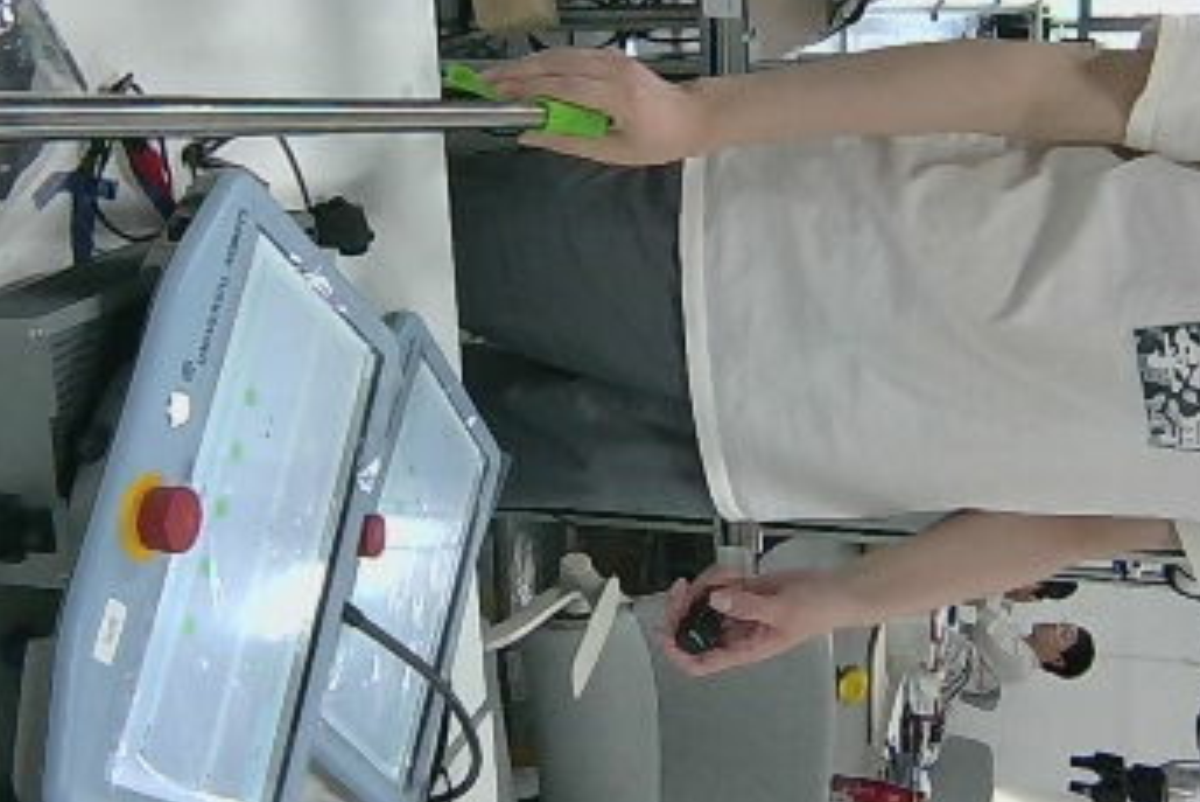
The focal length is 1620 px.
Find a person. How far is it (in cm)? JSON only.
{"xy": [946, 292], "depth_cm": 113.4}
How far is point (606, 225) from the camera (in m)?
1.225
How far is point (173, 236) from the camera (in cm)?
84.2
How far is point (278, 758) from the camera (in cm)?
82.0
